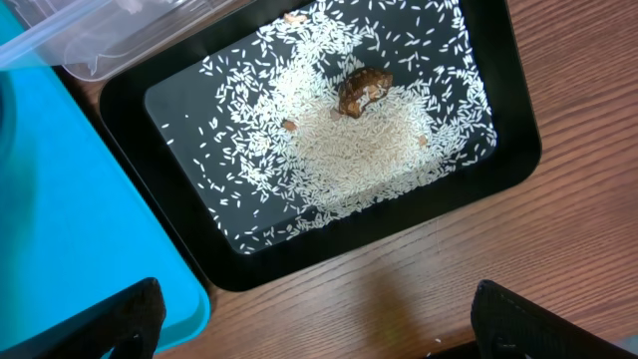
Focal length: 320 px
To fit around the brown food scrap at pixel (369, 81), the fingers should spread 2.8 centimeters.
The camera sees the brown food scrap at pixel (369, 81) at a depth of 22.4 centimeters.
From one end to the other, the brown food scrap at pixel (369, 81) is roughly 4.1 centimeters.
